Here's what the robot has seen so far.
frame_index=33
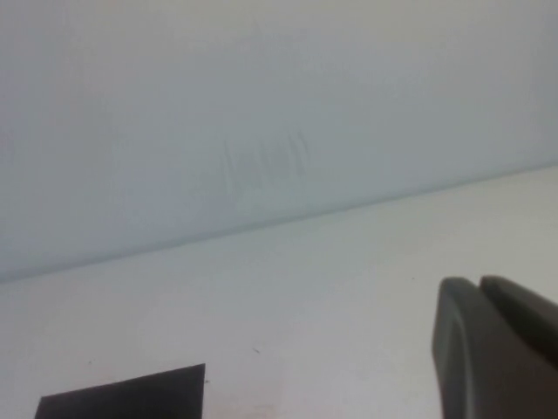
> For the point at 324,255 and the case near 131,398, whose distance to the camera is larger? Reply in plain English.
The point at 324,255, by depth.
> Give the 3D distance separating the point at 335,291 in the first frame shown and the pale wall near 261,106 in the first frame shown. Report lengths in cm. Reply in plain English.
They're about 27.5 centimetres apart.
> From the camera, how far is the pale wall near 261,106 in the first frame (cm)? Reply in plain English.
Approximately 72.2 centimetres.
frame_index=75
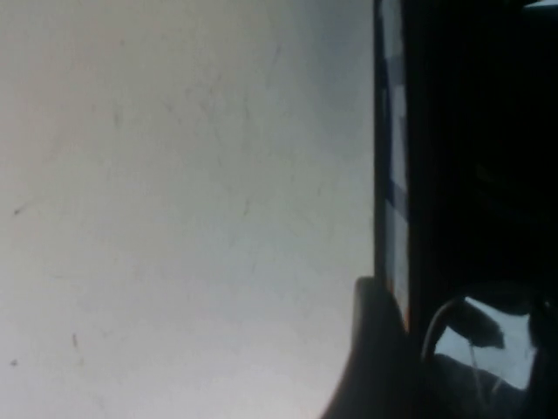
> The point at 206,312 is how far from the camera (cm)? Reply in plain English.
It's 18.0 centimetres away.
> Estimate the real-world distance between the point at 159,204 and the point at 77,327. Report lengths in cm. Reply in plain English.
5.3 centimetres
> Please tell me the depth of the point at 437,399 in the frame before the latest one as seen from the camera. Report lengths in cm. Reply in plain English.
Close to 45.1 centimetres.
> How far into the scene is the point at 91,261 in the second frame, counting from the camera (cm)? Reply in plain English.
Roughly 17.7 centimetres.
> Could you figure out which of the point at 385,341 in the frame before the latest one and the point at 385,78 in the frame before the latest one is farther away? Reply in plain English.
That would be the point at 385,78 in the frame before the latest one.
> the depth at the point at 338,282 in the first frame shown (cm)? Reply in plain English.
I'd estimate 64.0 centimetres.
